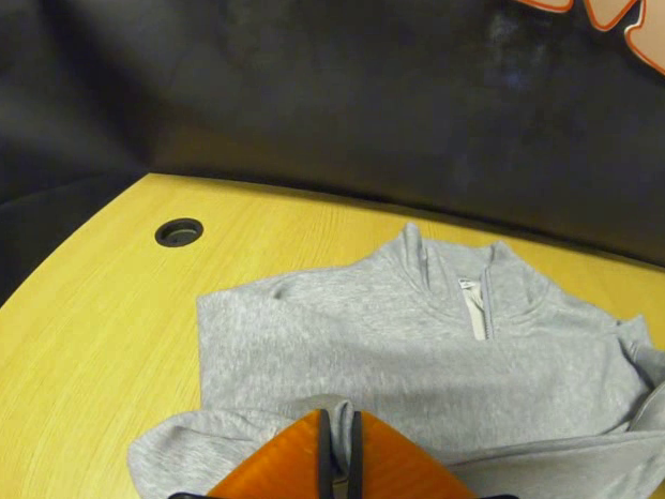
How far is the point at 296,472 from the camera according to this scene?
0.273 feet

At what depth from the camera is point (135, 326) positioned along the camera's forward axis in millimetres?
217

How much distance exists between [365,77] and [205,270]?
24.9 cm

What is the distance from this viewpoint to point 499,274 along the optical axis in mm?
275

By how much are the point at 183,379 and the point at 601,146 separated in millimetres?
444

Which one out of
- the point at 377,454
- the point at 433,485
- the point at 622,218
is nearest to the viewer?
the point at 433,485

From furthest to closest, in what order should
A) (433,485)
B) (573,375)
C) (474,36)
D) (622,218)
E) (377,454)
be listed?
(622,218), (474,36), (573,375), (377,454), (433,485)

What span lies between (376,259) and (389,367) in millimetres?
107

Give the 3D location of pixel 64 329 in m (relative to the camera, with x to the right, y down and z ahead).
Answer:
(-0.212, 0.065, 0.202)

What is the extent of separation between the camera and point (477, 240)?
0.356 metres

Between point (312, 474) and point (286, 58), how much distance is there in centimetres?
35.9

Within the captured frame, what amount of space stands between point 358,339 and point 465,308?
0.092m

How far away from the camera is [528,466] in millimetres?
132

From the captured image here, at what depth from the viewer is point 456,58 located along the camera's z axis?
0.258m

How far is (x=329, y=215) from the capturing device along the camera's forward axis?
35.9 cm

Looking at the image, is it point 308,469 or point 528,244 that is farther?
point 528,244

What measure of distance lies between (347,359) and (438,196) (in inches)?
9.50

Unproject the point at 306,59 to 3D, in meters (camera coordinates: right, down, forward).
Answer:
(-0.027, -0.211, 0.286)

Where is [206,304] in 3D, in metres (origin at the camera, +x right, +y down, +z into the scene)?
(-0.089, 0.043, 0.226)

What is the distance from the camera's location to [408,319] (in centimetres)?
23.3

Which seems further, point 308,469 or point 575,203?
point 575,203

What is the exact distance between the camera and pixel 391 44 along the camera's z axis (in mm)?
263

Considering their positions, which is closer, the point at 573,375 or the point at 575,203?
the point at 573,375
